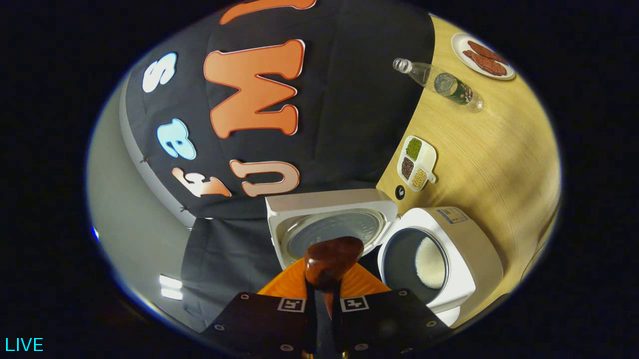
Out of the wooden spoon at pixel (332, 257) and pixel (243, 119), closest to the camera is the wooden spoon at pixel (332, 257).
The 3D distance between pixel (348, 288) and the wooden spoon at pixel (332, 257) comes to 3 cm.
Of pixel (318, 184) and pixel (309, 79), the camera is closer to pixel (309, 79).
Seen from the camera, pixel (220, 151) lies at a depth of 52 cm.
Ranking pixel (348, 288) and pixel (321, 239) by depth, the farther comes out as pixel (321, 239).
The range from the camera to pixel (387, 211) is 25 cm.
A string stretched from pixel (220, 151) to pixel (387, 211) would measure 60 cm.
